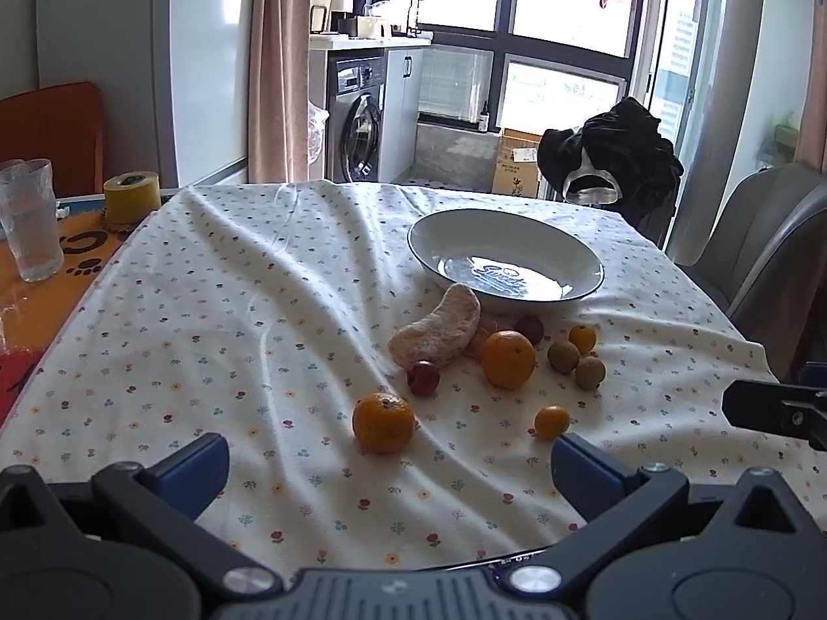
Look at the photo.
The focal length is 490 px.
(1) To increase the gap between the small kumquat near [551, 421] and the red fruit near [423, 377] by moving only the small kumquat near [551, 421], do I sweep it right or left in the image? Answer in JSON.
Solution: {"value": "right"}
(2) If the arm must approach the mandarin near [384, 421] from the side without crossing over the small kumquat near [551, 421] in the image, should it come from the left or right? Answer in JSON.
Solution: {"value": "left"}
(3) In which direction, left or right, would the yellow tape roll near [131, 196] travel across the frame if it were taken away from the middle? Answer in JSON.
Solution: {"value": "left"}
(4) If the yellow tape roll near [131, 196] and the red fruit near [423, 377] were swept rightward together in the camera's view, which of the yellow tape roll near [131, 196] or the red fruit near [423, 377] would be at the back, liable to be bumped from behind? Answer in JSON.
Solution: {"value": "the yellow tape roll"}
